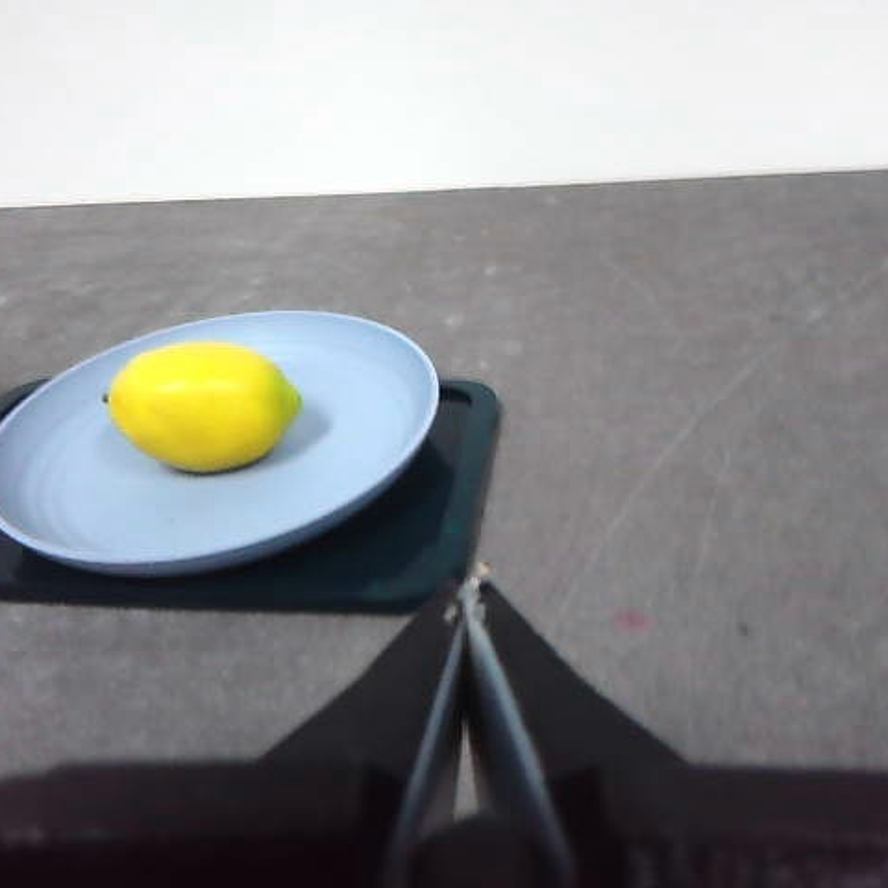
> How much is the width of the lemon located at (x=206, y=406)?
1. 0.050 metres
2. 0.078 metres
2.
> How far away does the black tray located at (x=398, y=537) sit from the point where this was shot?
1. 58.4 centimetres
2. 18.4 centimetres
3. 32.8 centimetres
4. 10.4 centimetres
3.
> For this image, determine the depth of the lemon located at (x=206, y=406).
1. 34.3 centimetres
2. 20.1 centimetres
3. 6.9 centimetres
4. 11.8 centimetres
1.
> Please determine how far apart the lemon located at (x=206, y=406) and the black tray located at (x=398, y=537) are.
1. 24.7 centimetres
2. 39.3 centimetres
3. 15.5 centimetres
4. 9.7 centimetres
4.
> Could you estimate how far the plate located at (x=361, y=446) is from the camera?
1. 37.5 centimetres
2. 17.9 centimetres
1.
